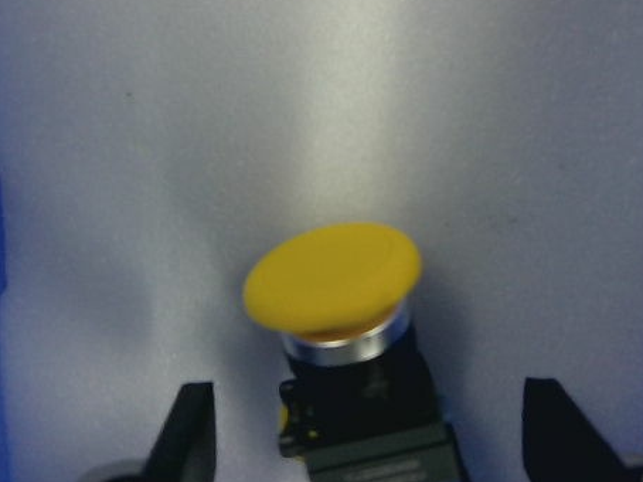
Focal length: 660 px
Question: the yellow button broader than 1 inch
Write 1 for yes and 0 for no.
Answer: 1

